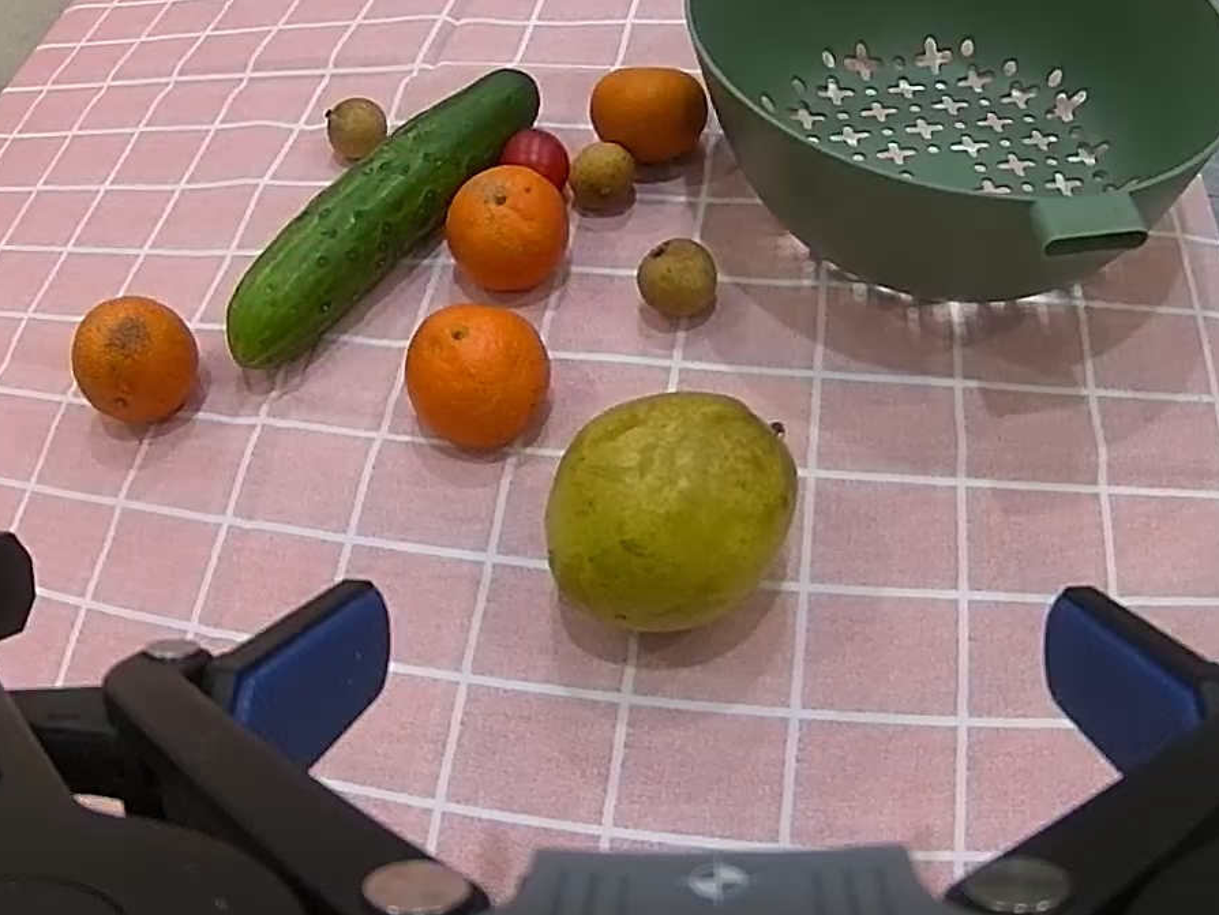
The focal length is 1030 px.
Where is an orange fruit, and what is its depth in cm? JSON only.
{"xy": [473, 371], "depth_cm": 30.0}
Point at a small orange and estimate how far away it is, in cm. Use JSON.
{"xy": [503, 217], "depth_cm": 33.5}
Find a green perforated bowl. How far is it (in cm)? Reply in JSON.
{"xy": [966, 87], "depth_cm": 41.6}
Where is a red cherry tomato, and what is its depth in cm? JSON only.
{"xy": [533, 149], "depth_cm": 37.0}
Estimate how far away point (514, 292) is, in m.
0.360
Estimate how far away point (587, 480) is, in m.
0.254
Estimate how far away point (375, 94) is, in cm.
42.9
